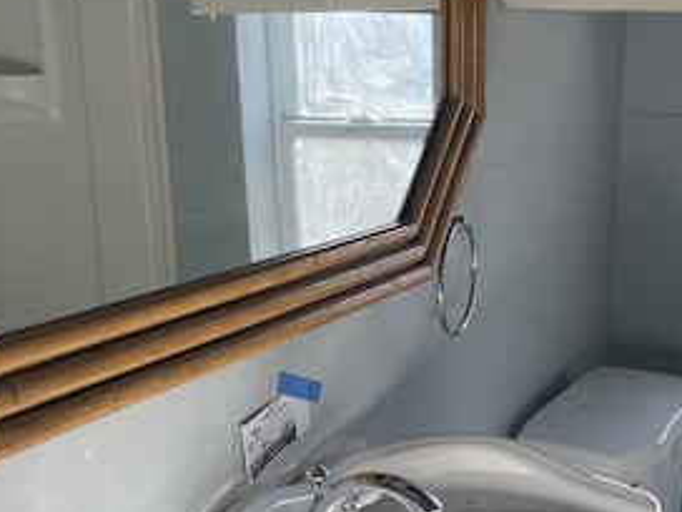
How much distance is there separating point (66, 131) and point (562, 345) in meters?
1.36

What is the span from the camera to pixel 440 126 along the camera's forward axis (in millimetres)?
1474

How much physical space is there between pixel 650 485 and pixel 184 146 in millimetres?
1093

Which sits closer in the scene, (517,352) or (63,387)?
(63,387)

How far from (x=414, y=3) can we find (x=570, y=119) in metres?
0.67

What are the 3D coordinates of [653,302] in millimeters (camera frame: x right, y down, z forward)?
(629, 92, 2365)

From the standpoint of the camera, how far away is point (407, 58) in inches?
55.9

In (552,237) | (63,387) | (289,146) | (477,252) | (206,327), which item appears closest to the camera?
(63,387)

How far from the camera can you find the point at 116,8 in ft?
3.22

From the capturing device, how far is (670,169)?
7.57 ft

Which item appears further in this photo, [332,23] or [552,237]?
[552,237]

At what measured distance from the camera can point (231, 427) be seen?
45.0 inches

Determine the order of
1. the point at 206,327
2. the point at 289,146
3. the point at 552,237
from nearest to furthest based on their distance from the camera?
the point at 206,327, the point at 289,146, the point at 552,237

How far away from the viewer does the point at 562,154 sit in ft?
6.58

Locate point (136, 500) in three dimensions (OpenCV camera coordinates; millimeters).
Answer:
(-170, 205, 1019)

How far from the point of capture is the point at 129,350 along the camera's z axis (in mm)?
950

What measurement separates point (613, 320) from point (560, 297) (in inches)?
15.0

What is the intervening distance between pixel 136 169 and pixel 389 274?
43 cm

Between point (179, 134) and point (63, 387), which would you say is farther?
point (179, 134)

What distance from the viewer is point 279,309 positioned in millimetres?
1149

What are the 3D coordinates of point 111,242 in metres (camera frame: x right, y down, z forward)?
(-0.18, -0.01, 0.97)

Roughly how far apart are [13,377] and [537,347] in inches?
50.0

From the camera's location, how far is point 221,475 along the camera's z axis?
1.14 metres
